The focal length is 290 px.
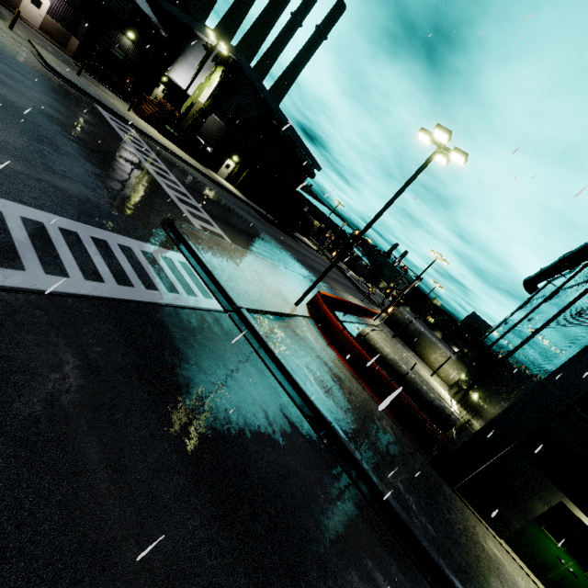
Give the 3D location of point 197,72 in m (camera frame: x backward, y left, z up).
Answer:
(-27.02, 8.82, 20.39)

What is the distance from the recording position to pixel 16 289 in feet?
15.8

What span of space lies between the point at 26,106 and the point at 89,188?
537cm

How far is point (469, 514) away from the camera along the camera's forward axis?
10312mm

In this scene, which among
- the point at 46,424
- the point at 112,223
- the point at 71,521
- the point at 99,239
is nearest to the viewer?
the point at 71,521

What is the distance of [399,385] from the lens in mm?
12359

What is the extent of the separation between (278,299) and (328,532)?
9.35 meters

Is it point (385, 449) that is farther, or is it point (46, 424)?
point (385, 449)

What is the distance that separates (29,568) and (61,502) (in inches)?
22.3

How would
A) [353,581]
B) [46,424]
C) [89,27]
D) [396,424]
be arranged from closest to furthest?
[46,424]
[353,581]
[396,424]
[89,27]

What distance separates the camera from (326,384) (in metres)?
11.1

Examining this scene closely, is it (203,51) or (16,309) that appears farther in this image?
(203,51)

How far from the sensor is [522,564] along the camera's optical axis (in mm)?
10078

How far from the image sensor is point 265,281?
1448 centimetres

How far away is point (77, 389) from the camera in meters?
4.25

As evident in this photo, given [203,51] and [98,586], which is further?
[203,51]

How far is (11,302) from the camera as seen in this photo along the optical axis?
15.0 ft

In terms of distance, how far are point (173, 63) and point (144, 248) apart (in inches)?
1376

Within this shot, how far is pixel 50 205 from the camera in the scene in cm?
729

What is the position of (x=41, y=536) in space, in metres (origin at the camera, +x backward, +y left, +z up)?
(-2.89, 2.48, -2.38)

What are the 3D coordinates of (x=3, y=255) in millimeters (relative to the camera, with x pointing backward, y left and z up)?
(-5125, 5069, 665)

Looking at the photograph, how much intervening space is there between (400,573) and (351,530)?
4.35 feet

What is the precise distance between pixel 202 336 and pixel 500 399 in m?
12.7
